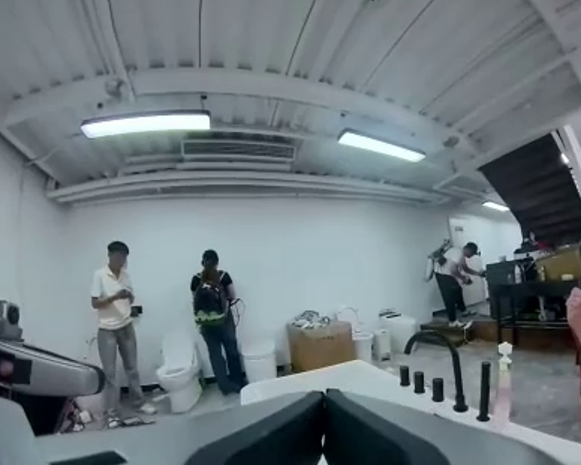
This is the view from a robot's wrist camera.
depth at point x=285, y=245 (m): 3.29
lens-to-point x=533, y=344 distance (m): 1.55
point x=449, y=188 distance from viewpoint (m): 3.51
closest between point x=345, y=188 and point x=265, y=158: point x=265, y=158
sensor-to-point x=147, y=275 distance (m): 2.76
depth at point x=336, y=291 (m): 3.26
